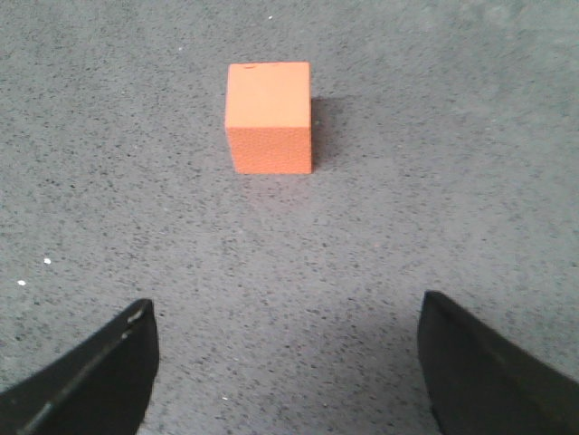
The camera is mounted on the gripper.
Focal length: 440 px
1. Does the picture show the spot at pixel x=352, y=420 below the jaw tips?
yep
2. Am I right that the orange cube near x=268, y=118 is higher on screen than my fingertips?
yep
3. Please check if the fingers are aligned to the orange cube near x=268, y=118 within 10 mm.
nope
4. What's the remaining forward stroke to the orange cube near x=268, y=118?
8 in
